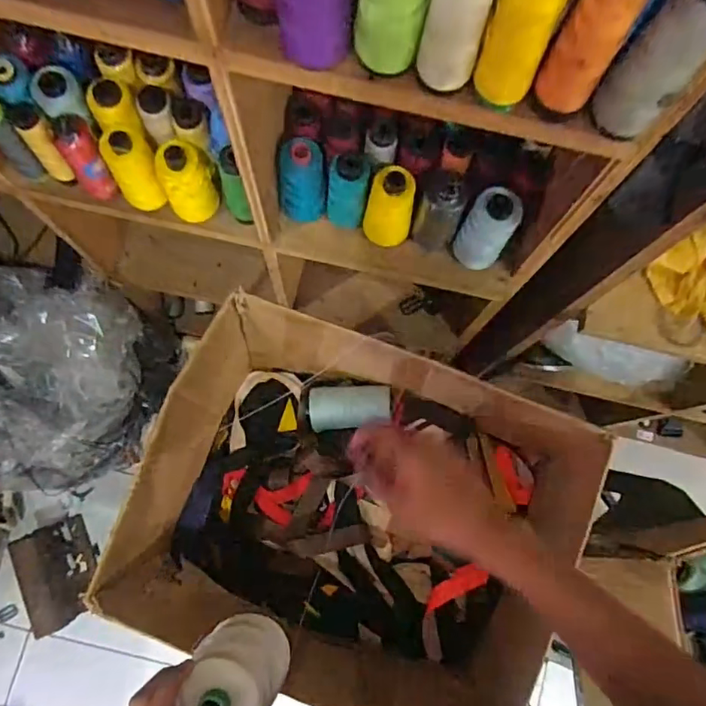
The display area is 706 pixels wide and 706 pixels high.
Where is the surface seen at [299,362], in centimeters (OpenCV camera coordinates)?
(-7.1, 1.9, 71.4)

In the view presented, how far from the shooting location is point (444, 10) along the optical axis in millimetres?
364

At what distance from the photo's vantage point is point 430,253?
748 millimetres

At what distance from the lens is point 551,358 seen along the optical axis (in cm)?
103.0

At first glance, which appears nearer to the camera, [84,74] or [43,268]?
[84,74]

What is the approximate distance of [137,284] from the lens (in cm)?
109.1

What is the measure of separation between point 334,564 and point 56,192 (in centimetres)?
63.7

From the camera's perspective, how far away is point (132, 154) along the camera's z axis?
64.7 centimetres

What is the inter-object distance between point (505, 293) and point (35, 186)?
657 mm

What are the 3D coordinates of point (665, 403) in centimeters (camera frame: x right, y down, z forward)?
(61.2, 10.7, 104.7)

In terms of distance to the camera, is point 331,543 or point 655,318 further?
point 655,318

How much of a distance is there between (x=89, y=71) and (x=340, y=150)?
30.3cm

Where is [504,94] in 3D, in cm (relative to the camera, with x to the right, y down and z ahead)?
(10.7, -17.9, 40.5)

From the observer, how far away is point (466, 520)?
431 millimetres

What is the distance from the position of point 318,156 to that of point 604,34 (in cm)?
35.4

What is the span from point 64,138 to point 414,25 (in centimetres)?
45.0

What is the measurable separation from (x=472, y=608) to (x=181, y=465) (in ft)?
1.42

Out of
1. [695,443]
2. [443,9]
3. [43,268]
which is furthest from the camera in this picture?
[695,443]

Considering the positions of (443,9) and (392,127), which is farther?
(392,127)

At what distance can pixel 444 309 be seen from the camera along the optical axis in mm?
1065

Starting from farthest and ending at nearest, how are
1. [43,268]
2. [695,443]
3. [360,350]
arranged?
[695,443], [43,268], [360,350]

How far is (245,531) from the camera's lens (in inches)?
31.22

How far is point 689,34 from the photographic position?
33.2 centimetres
